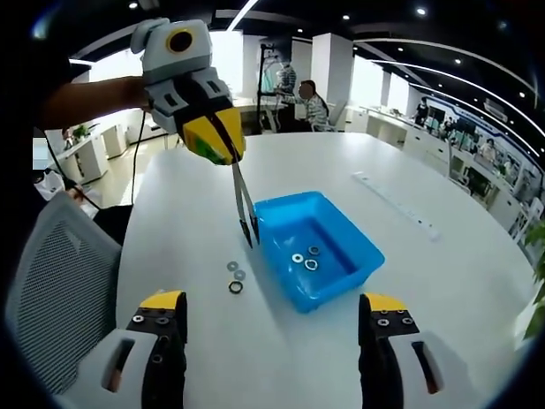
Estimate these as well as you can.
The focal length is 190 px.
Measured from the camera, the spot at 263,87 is 164.1 cm away.
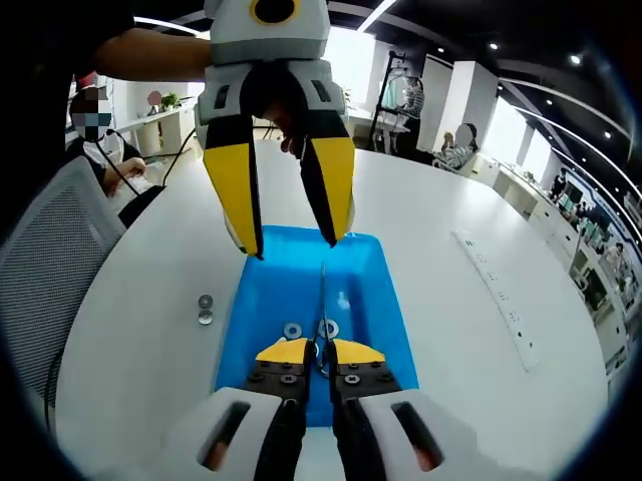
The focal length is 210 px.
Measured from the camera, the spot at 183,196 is 31.5 cm away.
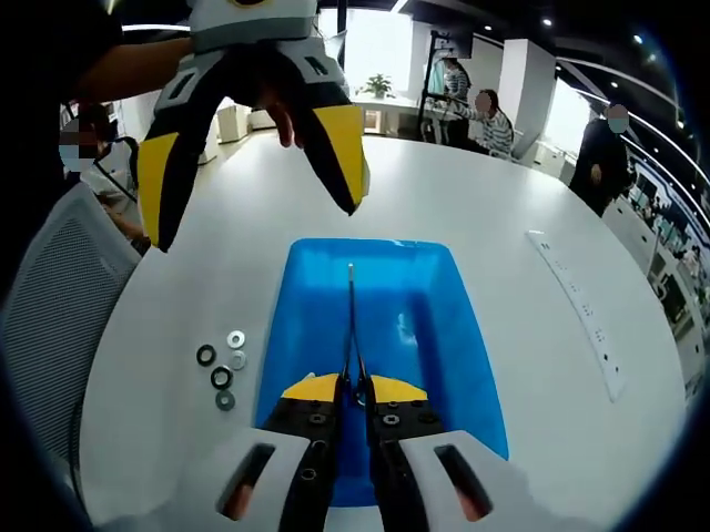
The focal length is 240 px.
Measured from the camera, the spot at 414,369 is 15.6 cm away.
